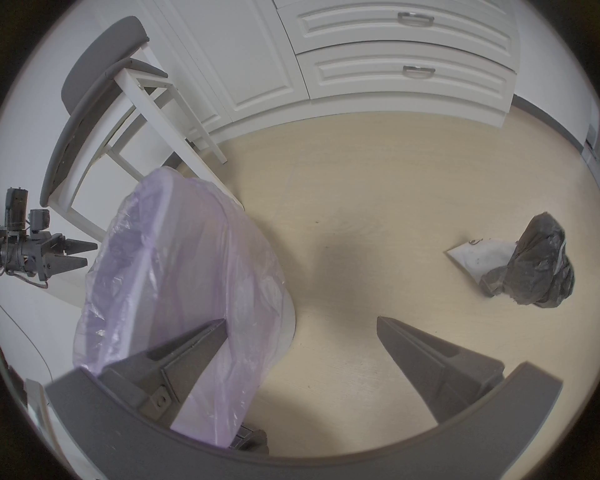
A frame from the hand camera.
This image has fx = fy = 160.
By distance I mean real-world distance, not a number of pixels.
The vector from the point at 361,198 to the point at 404,148 has a length of 222 millimeters.
Looking through the camera, the point at 285,192 is about 407 millimeters away.
As the crow flies, the point at 317,127 to the point at 337,274 is 549 millimeters.
